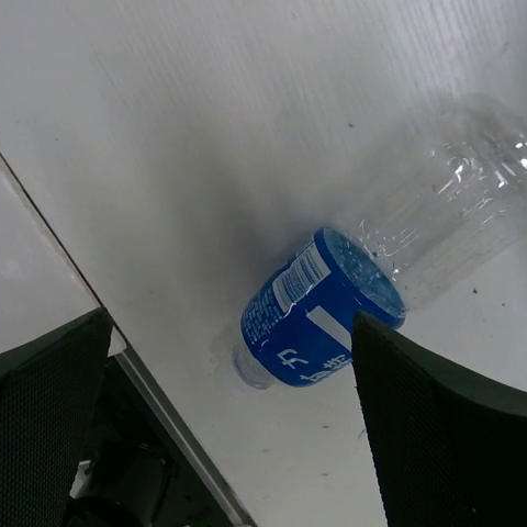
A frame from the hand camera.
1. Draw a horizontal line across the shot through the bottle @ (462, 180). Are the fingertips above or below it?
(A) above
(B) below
B
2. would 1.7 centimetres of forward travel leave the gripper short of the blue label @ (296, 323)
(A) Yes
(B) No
A
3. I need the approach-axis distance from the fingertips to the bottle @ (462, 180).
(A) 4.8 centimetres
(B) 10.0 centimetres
B
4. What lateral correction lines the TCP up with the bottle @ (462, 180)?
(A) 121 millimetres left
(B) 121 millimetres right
B
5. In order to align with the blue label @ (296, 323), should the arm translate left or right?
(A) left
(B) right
B
